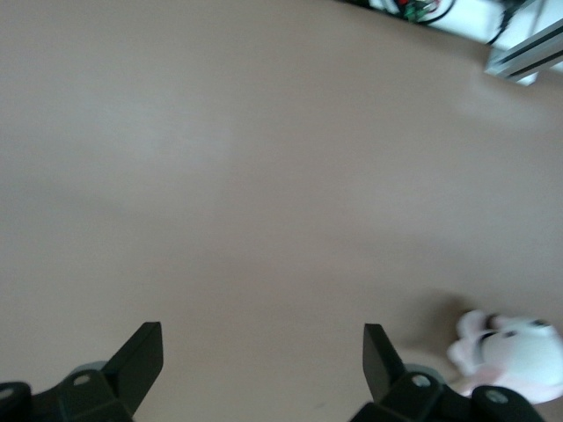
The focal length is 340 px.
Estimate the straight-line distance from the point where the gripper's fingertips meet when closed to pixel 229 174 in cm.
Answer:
43.5

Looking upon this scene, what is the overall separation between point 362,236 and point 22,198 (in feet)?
1.91

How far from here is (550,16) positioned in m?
0.53

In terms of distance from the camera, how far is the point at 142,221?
0.58 meters

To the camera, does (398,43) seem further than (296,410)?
No

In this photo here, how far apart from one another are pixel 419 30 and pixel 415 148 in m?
0.19

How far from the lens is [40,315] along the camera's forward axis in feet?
1.95

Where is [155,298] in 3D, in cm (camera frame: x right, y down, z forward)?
(-22.4, 14.6, 59.1)

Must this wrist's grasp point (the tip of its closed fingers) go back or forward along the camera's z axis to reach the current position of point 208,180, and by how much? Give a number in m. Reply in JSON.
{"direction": "forward", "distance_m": 0.408}

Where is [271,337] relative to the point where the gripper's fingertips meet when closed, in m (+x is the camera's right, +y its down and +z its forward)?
(-0.012, 0.153, 0.434)

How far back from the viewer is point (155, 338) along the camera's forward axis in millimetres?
145

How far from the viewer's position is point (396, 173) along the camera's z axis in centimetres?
57.3

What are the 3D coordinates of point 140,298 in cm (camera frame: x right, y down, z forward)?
(-25.1, 14.6, 59.1)

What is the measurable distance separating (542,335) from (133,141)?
0.67m

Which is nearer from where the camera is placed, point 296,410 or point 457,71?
point 457,71

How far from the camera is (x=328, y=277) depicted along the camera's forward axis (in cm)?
58.9

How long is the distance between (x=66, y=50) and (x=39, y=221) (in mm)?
288

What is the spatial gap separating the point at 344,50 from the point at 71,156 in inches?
19.12

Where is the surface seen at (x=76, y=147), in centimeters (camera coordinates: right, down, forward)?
(-34.8, -11.3, 56.5)

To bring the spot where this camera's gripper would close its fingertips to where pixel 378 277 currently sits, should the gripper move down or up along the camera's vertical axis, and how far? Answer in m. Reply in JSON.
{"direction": "down", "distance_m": 0.046}

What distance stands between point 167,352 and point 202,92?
45.4 cm

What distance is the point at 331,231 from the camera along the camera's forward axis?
22.90 inches

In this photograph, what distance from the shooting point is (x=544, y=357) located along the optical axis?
1.433 ft

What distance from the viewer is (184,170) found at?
570 millimetres
